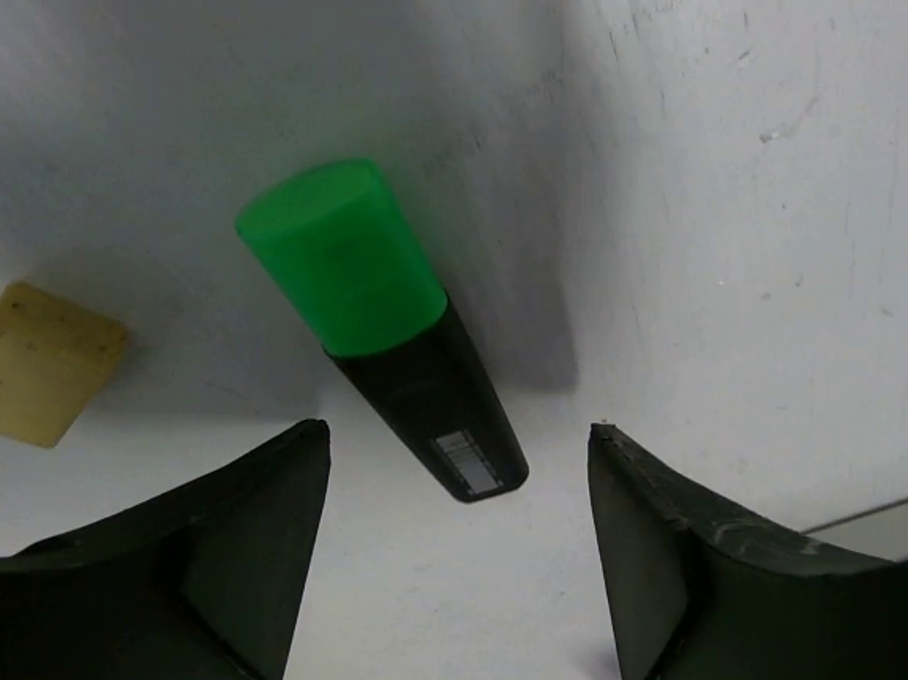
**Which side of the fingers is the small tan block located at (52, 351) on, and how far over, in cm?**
It's 7.4 cm left.

